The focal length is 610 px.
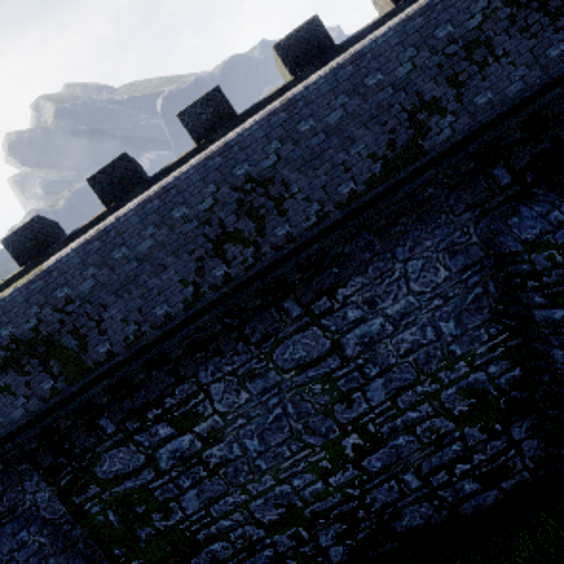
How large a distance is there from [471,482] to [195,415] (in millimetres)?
6460

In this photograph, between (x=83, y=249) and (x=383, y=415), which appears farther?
(x=383, y=415)

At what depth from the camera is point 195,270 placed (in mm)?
12543

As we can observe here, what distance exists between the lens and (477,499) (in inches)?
611

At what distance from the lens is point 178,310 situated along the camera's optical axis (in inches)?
501

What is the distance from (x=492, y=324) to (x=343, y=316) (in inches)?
125

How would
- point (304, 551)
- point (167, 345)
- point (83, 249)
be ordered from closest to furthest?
point (83, 249)
point (167, 345)
point (304, 551)

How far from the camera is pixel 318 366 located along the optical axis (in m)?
14.1

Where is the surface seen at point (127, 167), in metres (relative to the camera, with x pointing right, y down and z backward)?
(-4.21, -3.09, -15.84)

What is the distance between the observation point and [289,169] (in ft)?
40.3

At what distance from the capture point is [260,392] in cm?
1404

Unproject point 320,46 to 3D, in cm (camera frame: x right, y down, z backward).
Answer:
(87, -603, -1585)

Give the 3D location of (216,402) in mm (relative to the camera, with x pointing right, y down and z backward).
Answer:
(-1561, 2701, -13943)

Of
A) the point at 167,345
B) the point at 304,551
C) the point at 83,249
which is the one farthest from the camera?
the point at 304,551

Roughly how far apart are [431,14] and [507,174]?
3.66 metres

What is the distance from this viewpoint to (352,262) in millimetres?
13541

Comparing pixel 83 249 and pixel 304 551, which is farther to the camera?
pixel 304 551

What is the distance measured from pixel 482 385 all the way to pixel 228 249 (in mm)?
6483

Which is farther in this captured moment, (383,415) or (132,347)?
(383,415)

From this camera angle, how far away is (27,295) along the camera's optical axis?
12.1 m

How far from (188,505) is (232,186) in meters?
7.64

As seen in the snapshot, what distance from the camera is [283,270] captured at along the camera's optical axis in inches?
508

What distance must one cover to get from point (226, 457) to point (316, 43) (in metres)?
10.5
